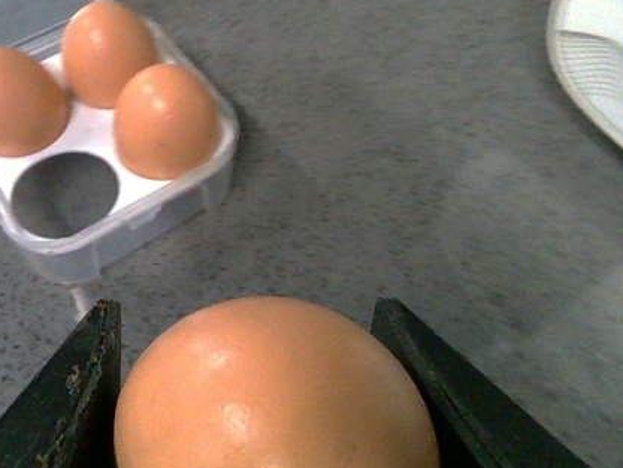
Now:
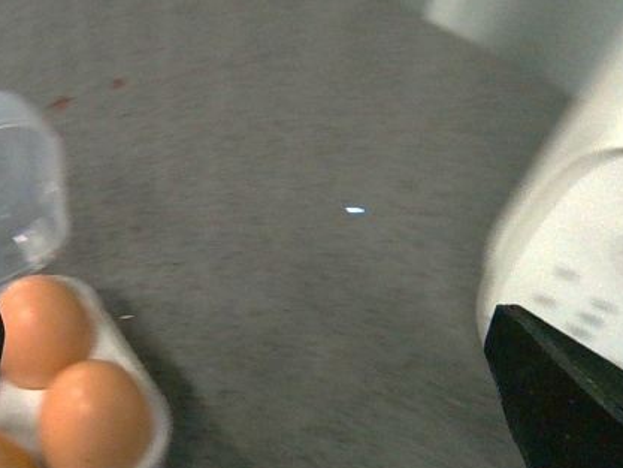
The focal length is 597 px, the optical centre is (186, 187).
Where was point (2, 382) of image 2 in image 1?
[76, 103]
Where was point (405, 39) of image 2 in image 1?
out of view
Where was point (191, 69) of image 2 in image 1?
out of view
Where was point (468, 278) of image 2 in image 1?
[536, 24]
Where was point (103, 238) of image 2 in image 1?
[163, 3]
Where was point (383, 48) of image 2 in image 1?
out of view
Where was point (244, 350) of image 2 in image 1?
[304, 90]
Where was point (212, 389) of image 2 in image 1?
[275, 122]
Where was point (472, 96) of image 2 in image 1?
out of view
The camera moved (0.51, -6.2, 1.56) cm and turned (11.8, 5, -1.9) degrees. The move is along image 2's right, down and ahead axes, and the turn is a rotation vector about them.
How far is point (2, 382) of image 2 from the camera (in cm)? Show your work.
Match in image 1: (76, 103)
Lens distortion: small
With the camera's turn undone = (76, 103) rotated by (-11.8, -5, 1.9) degrees = (23, 222)
Shift in y = 222 - 382 = -160 px
Pixels from centre = 222 - 187 = 35 px
Depth = (focal length × move down - pixels from centre × move ahead) / shift = (597 × (-6.2) - 35 × 1.56) / (-160) = (-3701.4 - 54.6) / (-160) = -3756 / (-160) = 23.5 cm
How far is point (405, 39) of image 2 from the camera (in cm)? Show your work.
Match in image 1: out of view, so can't triangulate
Depth by eye ≈ 50.0 cm
